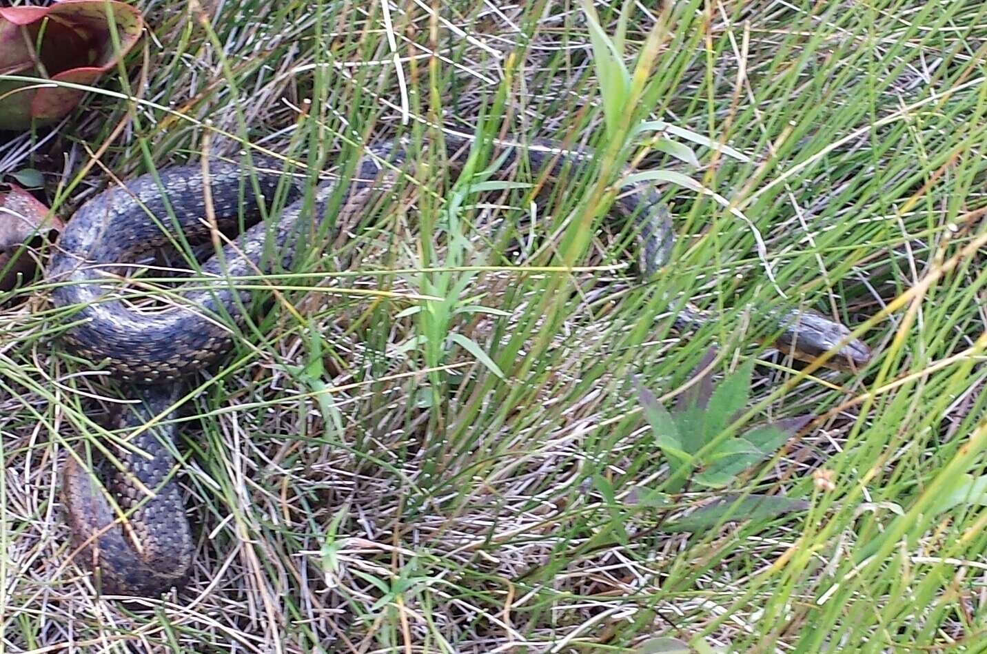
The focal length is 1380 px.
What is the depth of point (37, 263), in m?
0.505
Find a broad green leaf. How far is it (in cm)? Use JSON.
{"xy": [736, 511], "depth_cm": 41.5}
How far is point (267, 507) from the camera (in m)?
0.478
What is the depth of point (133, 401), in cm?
49.3
